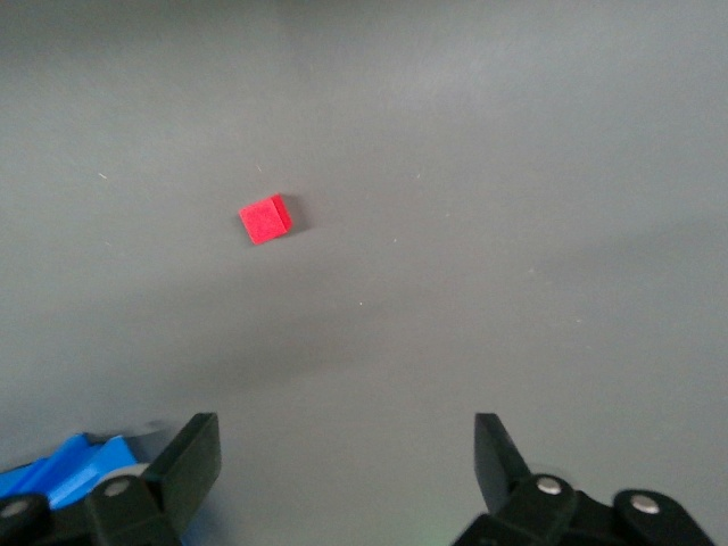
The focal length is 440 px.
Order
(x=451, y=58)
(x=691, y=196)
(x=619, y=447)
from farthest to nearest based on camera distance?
(x=619, y=447) → (x=691, y=196) → (x=451, y=58)

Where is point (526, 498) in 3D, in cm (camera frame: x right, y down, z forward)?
(3.6, 5.1, 9.9)

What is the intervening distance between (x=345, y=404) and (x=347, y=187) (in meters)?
0.25

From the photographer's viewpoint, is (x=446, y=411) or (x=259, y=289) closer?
(x=259, y=289)

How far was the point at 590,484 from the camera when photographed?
1.853 ft

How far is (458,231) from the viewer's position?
460 millimetres

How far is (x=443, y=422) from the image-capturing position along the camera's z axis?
529 millimetres

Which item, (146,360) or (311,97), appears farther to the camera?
(146,360)

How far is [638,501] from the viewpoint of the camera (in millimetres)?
95

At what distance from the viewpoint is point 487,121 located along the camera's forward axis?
1.406 feet

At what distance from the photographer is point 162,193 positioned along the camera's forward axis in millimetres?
439

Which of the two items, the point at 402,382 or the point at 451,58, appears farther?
the point at 402,382

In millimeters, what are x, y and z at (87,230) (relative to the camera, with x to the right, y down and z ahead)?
(-286, -45, 447)

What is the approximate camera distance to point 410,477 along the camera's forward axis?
55.1 centimetres

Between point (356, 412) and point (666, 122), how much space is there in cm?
45.1

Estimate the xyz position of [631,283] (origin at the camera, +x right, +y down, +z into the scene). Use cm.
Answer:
(29.4, 1.0, 48.4)

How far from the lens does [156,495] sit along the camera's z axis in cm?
11.2

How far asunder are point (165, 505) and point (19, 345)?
49.4 centimetres

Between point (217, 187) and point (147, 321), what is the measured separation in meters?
0.17

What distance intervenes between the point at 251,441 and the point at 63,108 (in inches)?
15.95

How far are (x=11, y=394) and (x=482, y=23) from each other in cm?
63.9

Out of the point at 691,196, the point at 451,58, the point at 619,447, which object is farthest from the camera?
the point at 619,447

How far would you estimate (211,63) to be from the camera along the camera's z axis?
1.328ft
